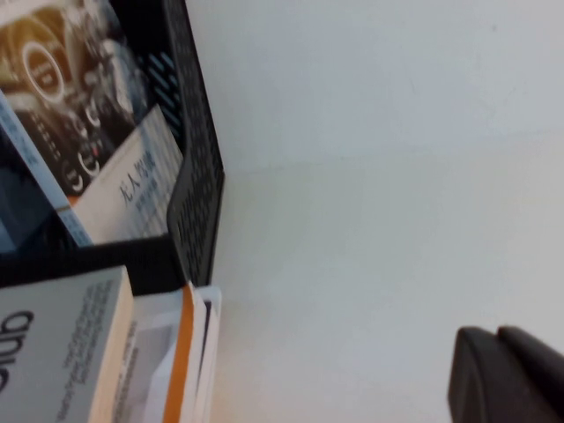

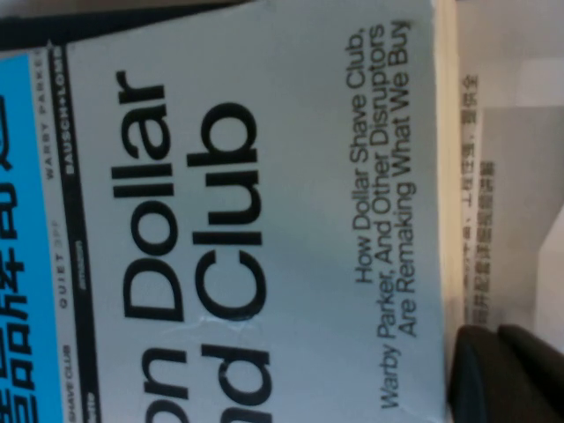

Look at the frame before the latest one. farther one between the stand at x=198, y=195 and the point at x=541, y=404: the stand at x=198, y=195
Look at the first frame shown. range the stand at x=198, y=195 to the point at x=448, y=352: 23.9 cm
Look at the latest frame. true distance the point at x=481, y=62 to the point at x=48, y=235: 13.8 cm
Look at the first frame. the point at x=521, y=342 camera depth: 10.4 cm
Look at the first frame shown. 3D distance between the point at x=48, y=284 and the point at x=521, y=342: 27.1 cm
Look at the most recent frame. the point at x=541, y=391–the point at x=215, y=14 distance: 11.3 cm
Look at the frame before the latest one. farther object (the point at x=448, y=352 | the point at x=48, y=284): the point at x=448, y=352
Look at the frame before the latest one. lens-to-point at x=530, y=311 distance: 37.3 cm
